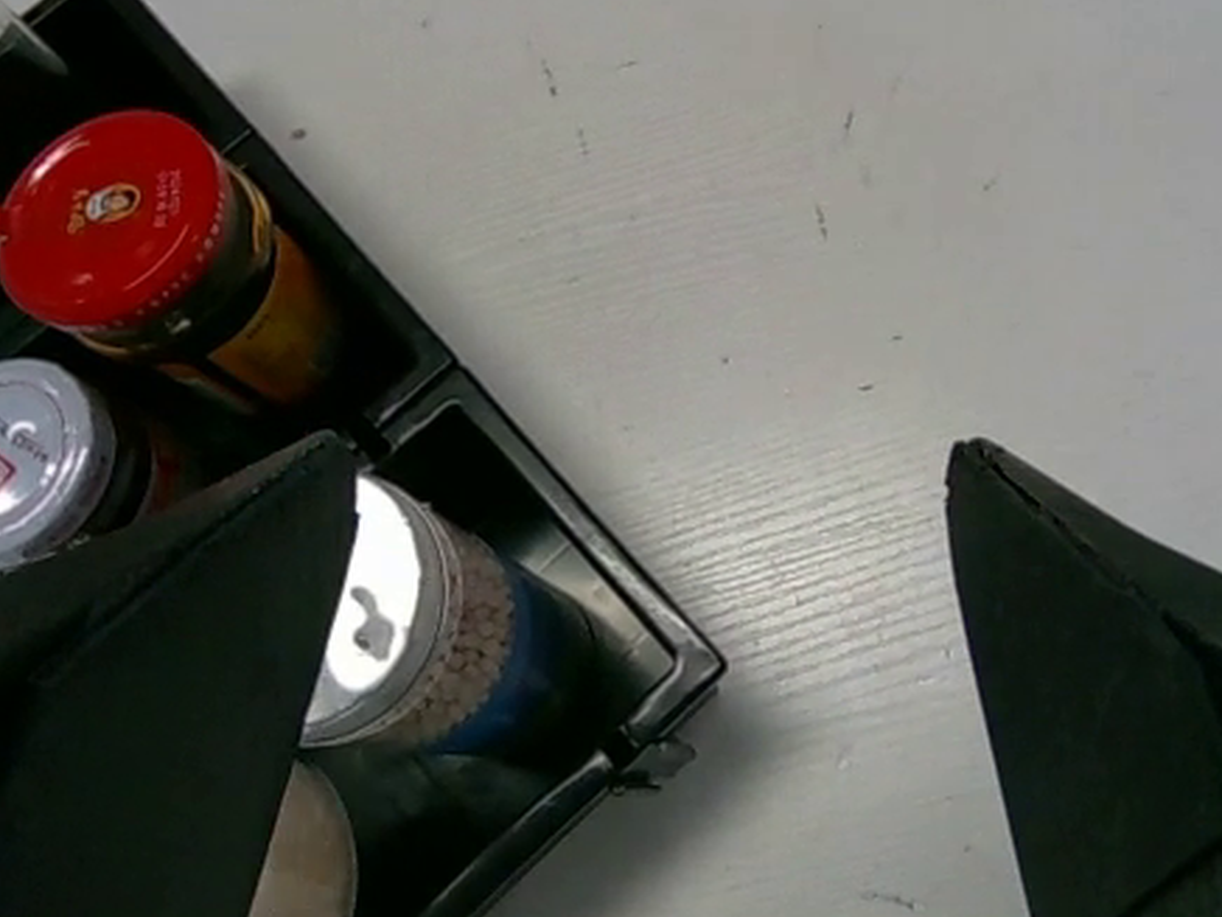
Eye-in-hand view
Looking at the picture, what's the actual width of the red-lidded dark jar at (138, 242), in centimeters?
6.1 cm.
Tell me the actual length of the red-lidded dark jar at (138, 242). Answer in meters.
0.103 m.
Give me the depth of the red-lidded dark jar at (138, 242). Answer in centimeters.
29.0 cm.
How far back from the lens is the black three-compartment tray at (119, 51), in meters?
0.417 m.
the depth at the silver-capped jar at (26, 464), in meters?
0.316 m.
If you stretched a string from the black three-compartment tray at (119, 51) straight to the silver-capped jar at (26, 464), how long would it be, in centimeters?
18.0 cm.
